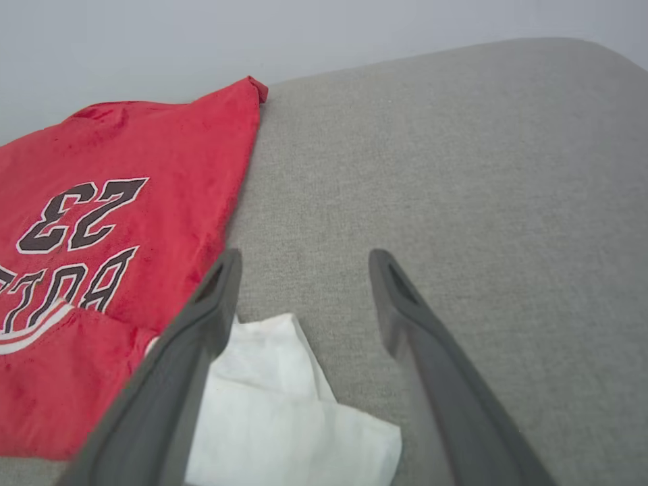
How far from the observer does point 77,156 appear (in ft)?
1.06

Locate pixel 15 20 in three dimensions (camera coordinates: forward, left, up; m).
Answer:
(0.452, 0.479, 0.348)

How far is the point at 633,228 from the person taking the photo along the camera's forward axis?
197 mm

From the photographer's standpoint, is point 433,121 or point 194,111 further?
point 194,111

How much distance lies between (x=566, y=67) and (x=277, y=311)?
36.5cm

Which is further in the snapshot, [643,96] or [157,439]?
[643,96]

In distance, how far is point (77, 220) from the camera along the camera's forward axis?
0.865ft

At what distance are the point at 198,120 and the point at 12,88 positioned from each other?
0.50 m

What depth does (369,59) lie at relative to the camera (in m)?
0.54

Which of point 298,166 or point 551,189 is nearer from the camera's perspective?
point 551,189

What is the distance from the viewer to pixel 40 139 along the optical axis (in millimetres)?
336

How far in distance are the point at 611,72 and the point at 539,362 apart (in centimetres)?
31.3

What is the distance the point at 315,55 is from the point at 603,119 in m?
0.41

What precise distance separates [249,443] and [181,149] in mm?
259

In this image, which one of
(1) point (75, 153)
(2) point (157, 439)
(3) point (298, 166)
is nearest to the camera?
(2) point (157, 439)

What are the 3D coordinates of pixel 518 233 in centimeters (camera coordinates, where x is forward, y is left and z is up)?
(20.4, -11.6, 0.6)

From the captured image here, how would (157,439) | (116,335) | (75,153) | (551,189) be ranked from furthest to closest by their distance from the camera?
(75,153), (551,189), (116,335), (157,439)

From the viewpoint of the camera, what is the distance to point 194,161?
289 millimetres

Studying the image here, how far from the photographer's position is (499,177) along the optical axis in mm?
233

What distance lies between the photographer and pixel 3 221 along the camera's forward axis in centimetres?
28.3

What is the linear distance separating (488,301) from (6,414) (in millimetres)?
288

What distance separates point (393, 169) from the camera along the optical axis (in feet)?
0.82

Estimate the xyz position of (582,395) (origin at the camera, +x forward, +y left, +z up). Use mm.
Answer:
(152, -116, -69)
